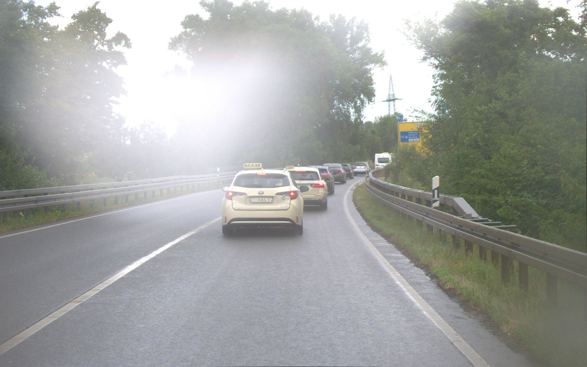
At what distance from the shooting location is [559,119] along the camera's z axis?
65.2 ft

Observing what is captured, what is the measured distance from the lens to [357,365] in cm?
813

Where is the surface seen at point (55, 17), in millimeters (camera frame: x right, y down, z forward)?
(-10242, -7000, 45525)

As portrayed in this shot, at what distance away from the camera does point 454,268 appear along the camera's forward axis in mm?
14470

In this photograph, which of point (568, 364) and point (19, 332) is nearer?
point (568, 364)

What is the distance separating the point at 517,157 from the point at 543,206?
2.37 metres

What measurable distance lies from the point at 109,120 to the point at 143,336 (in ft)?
124

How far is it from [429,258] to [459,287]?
3.73m

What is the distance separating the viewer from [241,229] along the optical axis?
22.1 m

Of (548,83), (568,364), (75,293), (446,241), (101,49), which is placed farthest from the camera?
(101,49)

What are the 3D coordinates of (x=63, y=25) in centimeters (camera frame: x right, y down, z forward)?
(-1051, -709, 4836)

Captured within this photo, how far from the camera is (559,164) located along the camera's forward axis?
17689mm

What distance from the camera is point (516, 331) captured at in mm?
9380

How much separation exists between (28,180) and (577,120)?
19.1 m

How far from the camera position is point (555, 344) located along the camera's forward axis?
8.09 meters

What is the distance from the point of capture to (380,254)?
17.8 m

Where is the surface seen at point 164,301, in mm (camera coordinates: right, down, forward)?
(-1431, 1363, 11793)

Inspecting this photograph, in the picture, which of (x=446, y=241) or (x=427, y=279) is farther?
(x=446, y=241)

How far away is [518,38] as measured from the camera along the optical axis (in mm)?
34770

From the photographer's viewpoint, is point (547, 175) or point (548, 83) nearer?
point (547, 175)

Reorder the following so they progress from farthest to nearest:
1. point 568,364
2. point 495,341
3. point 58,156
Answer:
point 58,156 → point 495,341 → point 568,364

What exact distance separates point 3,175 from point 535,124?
17234mm

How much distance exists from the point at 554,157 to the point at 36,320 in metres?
11.0
